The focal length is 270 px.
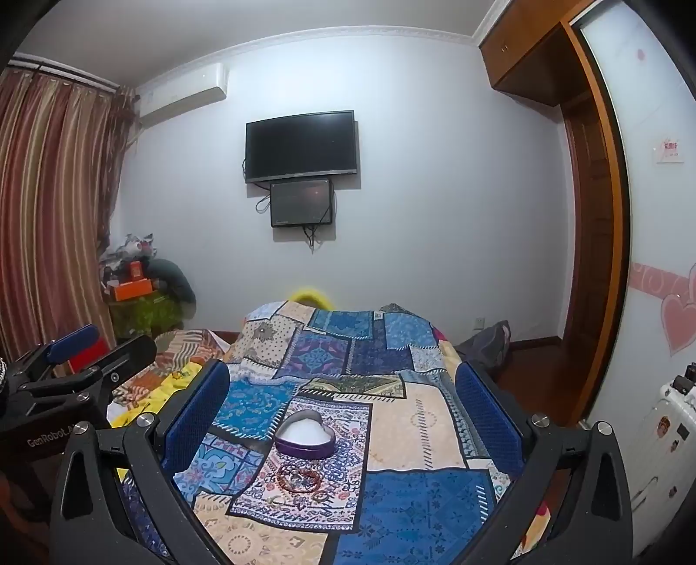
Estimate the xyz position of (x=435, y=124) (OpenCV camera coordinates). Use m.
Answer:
(0.637, -1.078, 1.465)

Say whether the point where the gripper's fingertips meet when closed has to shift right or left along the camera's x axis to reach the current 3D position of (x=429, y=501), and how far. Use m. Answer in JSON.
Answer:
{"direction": "right", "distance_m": 0.117}

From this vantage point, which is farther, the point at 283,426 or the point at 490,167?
the point at 490,167

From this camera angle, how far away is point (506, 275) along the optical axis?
1644mm

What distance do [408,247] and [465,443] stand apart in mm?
1403

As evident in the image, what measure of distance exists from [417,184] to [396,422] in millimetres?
1485

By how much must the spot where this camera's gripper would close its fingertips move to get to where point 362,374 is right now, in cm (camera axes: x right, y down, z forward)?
(6.6, 21.3, 61.1)

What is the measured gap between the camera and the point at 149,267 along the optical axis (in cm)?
147.8

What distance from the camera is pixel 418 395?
22.00 inches

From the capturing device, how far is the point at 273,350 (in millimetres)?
848

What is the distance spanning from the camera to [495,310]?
171.1 cm

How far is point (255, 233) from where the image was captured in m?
1.717

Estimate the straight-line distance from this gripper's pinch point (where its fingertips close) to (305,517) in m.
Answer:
0.280

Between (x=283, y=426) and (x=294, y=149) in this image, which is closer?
(x=283, y=426)

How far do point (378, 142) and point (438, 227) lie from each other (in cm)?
67.3

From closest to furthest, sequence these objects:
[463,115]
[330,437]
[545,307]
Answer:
[330,437] → [463,115] → [545,307]

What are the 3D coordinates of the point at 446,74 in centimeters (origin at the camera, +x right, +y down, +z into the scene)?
(76.9, -153.0, 135.6)

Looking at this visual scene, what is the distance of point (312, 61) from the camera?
1.413 m

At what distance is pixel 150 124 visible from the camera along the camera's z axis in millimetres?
1571

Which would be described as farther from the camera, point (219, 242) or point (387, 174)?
point (219, 242)

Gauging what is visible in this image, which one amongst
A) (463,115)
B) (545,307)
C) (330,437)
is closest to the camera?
(330,437)

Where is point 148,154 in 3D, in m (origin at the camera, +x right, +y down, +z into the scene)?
(-1.594, -1.120, 1.628)

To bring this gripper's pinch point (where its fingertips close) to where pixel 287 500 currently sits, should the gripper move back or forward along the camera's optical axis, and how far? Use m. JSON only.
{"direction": "forward", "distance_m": 0.149}

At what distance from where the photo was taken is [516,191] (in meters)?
1.505

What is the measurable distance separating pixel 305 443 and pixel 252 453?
0.096 metres

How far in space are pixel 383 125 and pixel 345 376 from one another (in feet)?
5.037

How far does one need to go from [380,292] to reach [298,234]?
654 mm
